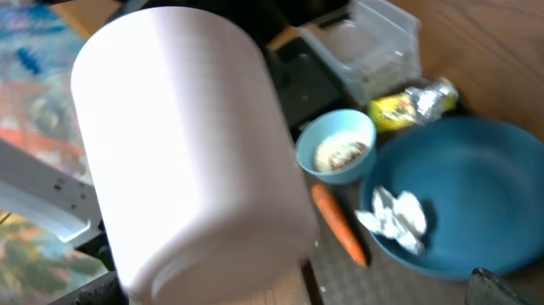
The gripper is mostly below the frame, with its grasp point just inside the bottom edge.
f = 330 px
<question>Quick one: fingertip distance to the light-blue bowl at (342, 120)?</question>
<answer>0.436 m</answer>
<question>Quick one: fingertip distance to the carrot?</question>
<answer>0.353 m</answer>
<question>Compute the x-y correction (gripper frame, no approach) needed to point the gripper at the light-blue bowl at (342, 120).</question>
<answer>right by 0.062 m, down by 0.055 m</answer>
